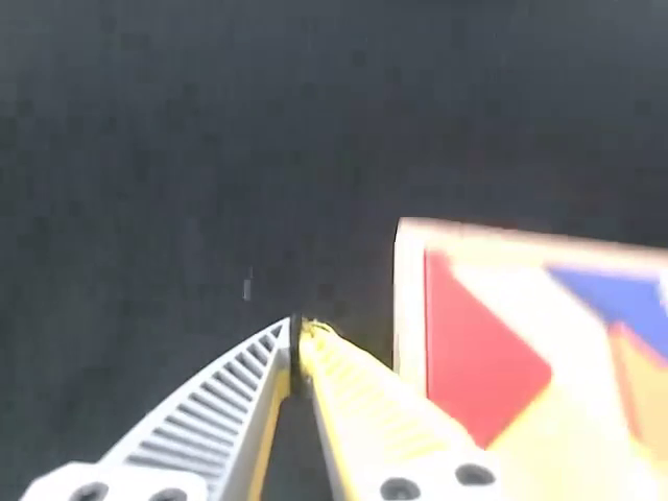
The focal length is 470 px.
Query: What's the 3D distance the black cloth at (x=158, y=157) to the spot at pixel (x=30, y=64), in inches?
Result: 3.6 inches
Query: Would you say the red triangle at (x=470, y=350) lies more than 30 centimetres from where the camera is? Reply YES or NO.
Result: NO
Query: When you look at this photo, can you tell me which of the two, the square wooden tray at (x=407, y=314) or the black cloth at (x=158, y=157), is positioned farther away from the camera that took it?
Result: the black cloth
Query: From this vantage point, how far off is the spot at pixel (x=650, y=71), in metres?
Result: 0.264 metres
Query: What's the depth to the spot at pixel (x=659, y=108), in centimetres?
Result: 24.9 centimetres
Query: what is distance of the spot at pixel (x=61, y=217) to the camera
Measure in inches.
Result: 7.6 inches
